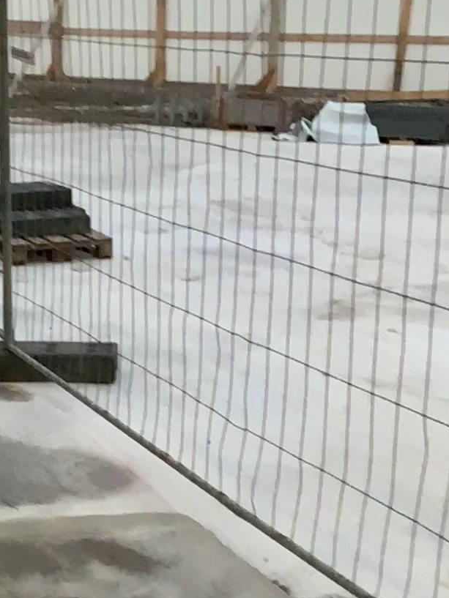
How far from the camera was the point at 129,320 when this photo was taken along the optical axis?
4566 mm

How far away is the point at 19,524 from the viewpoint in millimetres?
3985

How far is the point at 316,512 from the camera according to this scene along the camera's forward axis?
11.8ft

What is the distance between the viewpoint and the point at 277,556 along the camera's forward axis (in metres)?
3.78

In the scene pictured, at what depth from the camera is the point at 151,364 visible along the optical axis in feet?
14.5

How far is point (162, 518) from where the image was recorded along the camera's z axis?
4073mm
